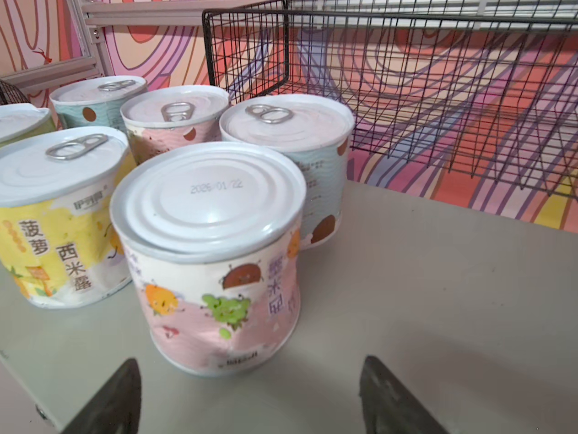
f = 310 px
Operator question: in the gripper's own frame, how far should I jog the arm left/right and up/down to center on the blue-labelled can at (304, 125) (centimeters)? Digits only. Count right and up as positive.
[+3.5, +4.4]

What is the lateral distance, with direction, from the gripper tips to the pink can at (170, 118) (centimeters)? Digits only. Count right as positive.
-4.6

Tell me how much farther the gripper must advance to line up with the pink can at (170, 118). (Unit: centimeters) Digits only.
13.6

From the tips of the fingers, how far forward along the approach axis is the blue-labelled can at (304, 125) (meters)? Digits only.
0.107

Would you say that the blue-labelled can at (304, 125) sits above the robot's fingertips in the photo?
yes

